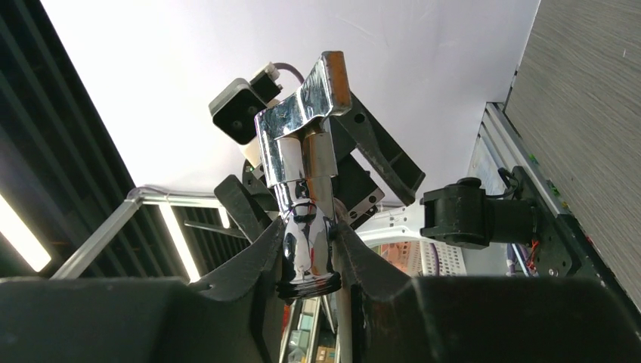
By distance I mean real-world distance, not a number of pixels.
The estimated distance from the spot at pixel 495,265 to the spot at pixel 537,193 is 0.19 m.
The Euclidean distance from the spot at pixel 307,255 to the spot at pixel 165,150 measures 0.86 m.
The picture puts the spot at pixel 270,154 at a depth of 0.12 m.
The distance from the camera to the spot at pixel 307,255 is 0.11 m.
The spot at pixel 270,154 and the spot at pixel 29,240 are 2.31 m apart.
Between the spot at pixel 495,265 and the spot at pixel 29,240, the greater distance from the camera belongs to the spot at pixel 29,240.
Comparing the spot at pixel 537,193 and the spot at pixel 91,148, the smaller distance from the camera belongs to the spot at pixel 537,193.
